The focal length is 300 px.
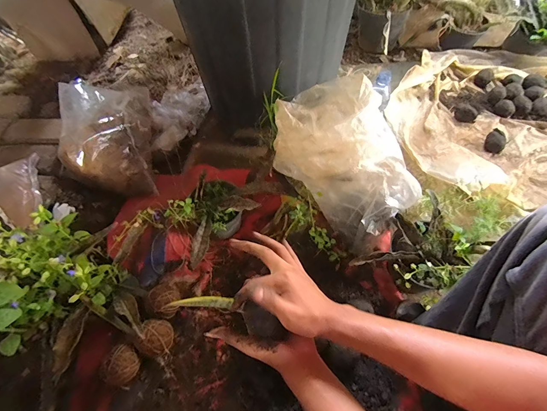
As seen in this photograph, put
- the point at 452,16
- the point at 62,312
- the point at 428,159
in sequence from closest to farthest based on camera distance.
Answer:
1. the point at 62,312
2. the point at 428,159
3. the point at 452,16

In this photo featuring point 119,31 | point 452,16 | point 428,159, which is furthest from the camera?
point 119,31

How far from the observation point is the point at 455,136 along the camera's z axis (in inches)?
35.60

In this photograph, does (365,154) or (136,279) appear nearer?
(365,154)

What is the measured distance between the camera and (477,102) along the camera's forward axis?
0.942 m

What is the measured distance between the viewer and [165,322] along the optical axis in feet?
2.046

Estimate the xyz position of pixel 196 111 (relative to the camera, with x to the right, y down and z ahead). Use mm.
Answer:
(-251, -307, 977)

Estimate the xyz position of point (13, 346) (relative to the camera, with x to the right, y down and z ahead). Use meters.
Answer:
(-0.406, 0.219, 0.467)

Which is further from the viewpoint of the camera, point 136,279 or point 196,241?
point 136,279

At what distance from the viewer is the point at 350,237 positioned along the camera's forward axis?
0.678m

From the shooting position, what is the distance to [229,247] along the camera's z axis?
742 millimetres

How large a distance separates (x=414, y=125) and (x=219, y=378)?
86.6cm

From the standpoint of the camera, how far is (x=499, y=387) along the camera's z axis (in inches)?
11.30

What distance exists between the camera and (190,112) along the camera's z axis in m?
0.978

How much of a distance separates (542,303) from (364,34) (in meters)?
1.084

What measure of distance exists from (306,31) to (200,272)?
1.882 ft

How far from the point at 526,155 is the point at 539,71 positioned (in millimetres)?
353

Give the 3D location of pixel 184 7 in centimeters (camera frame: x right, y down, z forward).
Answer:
(-18.2, -40.6, 61.3)

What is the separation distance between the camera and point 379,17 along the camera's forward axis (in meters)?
1.022

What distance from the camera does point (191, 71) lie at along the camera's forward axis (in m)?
1.097

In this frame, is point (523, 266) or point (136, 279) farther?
point (136, 279)

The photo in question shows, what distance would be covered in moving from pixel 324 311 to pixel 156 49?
1254 mm

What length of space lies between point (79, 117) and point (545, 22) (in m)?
1.453
